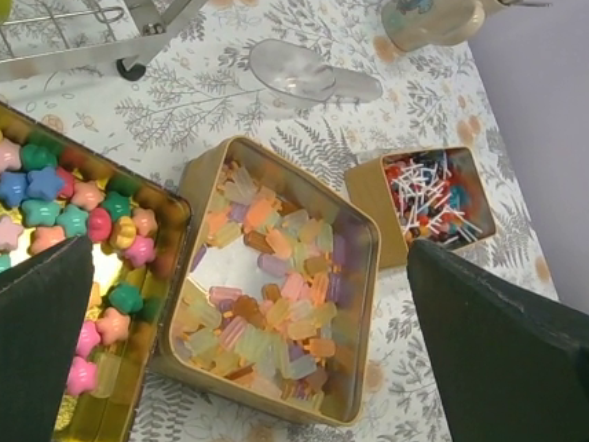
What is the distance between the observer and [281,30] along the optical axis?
1.876 ft

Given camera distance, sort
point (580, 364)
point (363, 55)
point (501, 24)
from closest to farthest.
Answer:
point (580, 364)
point (363, 55)
point (501, 24)

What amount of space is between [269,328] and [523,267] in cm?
49.9

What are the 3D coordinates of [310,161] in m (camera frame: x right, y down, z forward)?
(0.016, -0.061, 0.552)

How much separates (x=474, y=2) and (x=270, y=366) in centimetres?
47.3

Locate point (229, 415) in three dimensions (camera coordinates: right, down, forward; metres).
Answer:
(-0.051, 0.148, 0.421)

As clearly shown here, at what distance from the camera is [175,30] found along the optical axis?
1.263 feet

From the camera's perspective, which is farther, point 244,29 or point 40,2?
point 244,29

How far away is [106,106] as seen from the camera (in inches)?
16.14

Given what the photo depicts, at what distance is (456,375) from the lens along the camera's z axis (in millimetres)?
120

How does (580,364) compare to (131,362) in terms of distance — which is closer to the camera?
(580,364)

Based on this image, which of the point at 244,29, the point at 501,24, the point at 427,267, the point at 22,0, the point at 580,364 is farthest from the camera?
the point at 501,24

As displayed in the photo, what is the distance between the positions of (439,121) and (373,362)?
14.23 inches

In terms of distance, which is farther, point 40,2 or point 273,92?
point 273,92

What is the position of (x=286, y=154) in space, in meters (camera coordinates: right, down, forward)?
(-0.008, -0.065, 0.531)

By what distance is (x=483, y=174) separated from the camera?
0.79 m

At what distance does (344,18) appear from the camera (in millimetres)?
657

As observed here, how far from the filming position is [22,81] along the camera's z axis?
0.37 metres

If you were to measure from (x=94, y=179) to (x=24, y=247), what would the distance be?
2.56 inches

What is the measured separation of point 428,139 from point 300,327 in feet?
1.17

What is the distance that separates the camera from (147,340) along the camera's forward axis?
1.127ft

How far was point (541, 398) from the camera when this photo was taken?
0.09m

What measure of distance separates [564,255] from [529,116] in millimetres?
224
